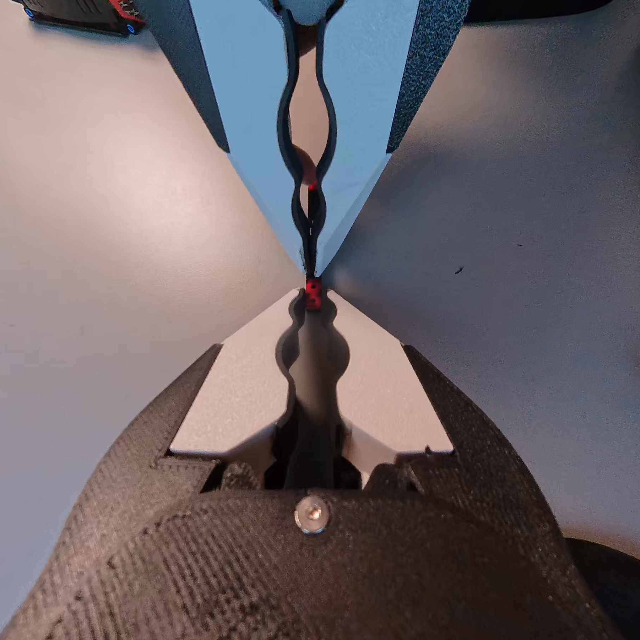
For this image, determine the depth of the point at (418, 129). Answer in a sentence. The point at (418, 129) sits about 0.187 meters away.
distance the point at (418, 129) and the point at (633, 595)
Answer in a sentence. The distance is about 0.241 meters.
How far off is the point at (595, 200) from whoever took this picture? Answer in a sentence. It's about 0.167 meters away.
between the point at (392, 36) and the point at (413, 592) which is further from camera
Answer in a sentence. The point at (392, 36) is more distant.
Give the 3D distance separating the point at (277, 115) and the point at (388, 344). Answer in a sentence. The distance is about 0.084 meters.
